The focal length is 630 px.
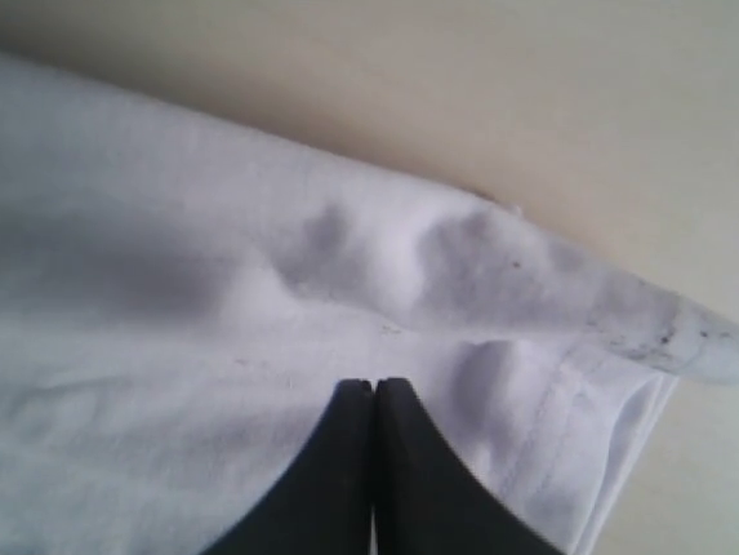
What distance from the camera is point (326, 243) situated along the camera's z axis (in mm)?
146

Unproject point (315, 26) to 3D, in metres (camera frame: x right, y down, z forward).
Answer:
(-0.012, -0.056, 0.139)

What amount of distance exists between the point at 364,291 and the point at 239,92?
5.4 cm

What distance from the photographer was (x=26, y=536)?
0.540ft

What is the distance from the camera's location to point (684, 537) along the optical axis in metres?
0.175

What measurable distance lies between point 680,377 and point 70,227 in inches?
5.91

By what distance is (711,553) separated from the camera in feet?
0.580

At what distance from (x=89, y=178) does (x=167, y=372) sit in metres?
0.049

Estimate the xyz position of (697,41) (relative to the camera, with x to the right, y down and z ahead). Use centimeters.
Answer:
(7.3, -5.3, 14.1)

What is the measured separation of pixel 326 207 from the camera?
14.4 cm

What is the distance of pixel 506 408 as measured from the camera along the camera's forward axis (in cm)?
16.3

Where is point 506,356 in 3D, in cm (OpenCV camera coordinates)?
(3.4, 2.0, 16.0)

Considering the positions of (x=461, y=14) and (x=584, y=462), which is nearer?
(x=461, y=14)

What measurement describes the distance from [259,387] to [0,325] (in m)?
0.060

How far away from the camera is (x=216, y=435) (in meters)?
0.162

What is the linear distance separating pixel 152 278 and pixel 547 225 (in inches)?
3.69

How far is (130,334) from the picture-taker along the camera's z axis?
15.1 cm

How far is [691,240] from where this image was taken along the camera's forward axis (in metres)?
0.153

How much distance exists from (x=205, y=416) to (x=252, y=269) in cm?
4.1

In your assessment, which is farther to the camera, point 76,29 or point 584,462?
point 584,462
